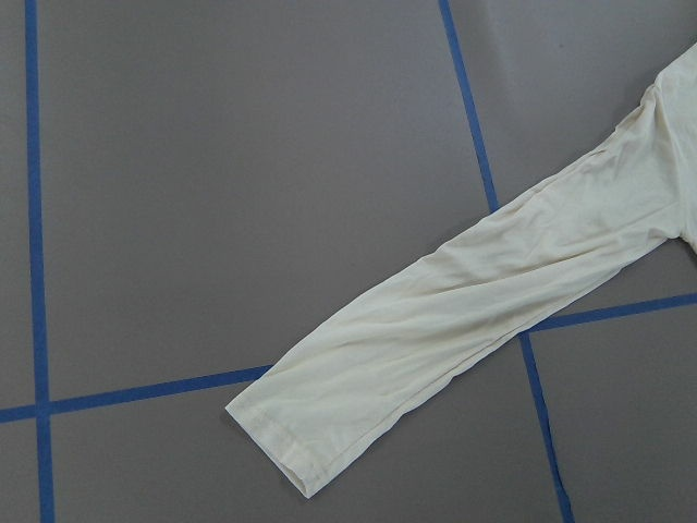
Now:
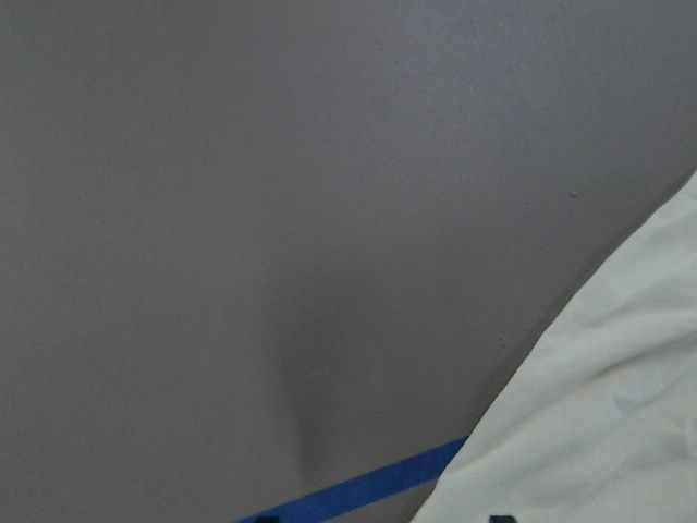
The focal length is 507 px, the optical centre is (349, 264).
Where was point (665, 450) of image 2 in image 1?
[365, 383]
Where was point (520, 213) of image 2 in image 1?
[323, 268]
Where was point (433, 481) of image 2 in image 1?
[256, 379]
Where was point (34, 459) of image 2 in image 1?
[89, 341]
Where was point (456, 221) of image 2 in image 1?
[292, 268]
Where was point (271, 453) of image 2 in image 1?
[188, 355]
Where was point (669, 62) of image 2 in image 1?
[419, 204]
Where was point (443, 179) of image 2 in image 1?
[290, 248]
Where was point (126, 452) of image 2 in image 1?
[127, 345]
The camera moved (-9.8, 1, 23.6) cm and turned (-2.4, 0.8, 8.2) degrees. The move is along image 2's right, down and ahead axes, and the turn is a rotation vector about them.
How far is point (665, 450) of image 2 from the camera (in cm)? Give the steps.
In image 1: (365, 383)
Lens distortion: small
With the camera's turn undone = (365, 383) rotated by (2.4, -0.8, -8.2) degrees = (373, 358)
Shift in x = 373 - 665 = -292 px
Pixels from centre = 373 - 349 = 24 px
Depth = (focal length * move right - pixels from centre * move ahead) / shift = (507 * (-9.8) - 24 * 23.6) / (-292) = (-4968.6 - 566.4) / (-292) = -5535 / (-292) = 19.0 cm
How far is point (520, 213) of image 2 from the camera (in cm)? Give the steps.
In image 1: (323, 268)
Lens distortion: small
With the camera's turn undone = (323, 268) rotated by (2.4, -0.8, -8.2) degrees = (315, 251)
Shift in x = 315 - 520 = -205 px
Pixels from centre = 315 - 349 = -34 px
Depth = (focal length * move right - pixels from centre * move ahead) / shift = (507 * (-9.8) - (-34) * 23.6) / (-205) = (-4968.6 - (-802.4)) / (-205) = -4166.2 / (-205) = 20.3 cm
